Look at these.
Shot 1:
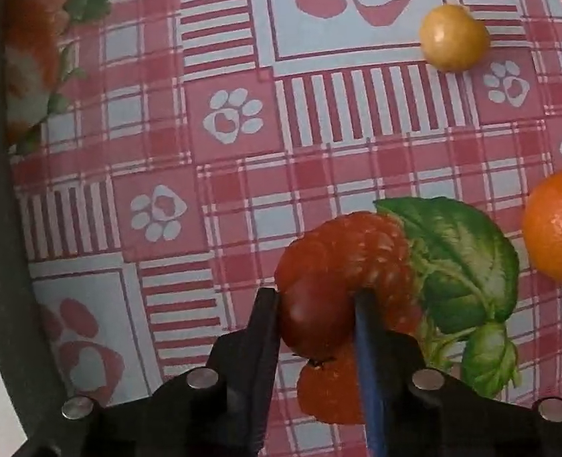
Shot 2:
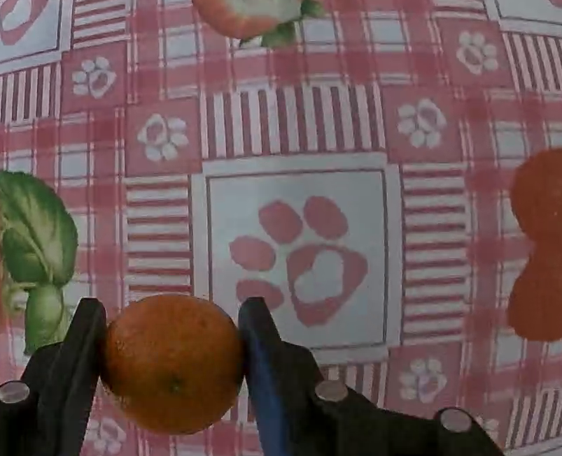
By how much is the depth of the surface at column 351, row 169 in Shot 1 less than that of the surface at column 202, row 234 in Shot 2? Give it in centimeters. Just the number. 3.6
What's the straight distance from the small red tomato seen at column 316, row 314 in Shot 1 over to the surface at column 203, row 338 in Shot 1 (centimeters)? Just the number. 5.0
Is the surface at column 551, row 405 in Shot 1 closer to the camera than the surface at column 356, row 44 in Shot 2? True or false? true
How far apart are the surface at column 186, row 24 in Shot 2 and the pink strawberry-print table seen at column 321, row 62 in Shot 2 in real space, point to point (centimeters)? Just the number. 6.1
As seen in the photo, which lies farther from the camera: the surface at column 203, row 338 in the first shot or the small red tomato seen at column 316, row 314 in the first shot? surface at column 203, row 338 in the first shot
